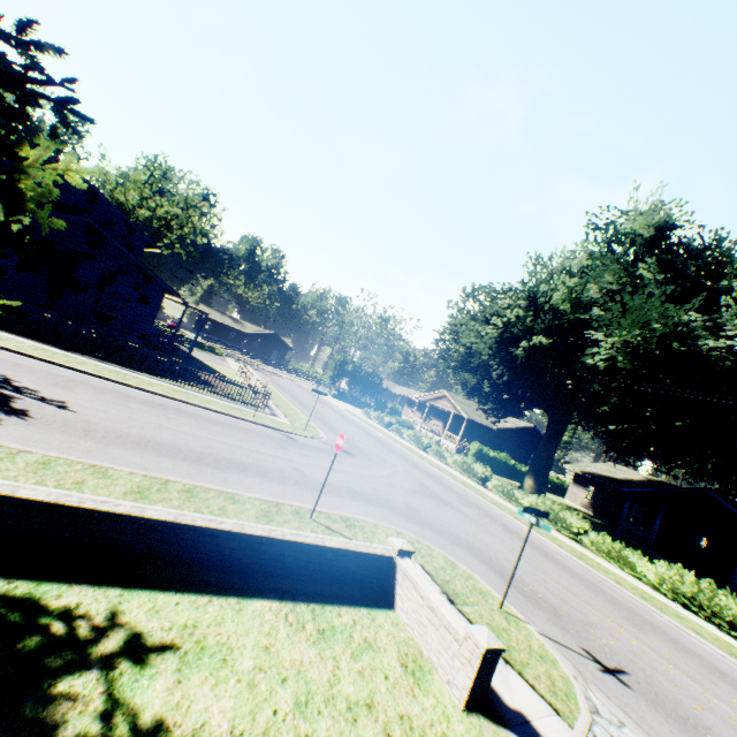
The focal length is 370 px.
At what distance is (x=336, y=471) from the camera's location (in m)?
15.2

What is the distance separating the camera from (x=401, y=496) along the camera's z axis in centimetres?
1523

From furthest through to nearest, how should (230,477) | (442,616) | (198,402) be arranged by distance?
(198,402) > (230,477) > (442,616)

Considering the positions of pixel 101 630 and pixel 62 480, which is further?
pixel 62 480

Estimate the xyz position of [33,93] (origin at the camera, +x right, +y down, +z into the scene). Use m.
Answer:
(-3.38, -2.77, 3.72)

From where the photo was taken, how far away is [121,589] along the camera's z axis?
5.01 metres

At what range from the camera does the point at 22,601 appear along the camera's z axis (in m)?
4.27

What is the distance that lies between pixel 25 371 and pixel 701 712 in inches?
798

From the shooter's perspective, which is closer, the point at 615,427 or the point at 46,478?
the point at 46,478

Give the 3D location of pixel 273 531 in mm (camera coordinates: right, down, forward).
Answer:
(-1665, 2855, 6457)

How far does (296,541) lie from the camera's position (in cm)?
657

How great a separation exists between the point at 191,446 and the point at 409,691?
8.96 metres

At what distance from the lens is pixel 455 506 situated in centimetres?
1748

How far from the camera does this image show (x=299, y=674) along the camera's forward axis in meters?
4.79

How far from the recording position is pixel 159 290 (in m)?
24.2

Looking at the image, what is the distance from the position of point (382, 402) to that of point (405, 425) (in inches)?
553

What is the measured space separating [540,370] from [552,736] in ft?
69.0

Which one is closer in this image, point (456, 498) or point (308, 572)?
point (308, 572)

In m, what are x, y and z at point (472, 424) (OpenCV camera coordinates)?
(13.41, 7.19, 47.41)

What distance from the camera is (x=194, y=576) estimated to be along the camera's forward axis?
18.7 feet

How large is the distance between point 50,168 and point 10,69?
1.00m

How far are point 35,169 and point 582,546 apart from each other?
80.1 ft

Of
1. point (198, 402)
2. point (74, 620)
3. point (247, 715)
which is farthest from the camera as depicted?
point (198, 402)
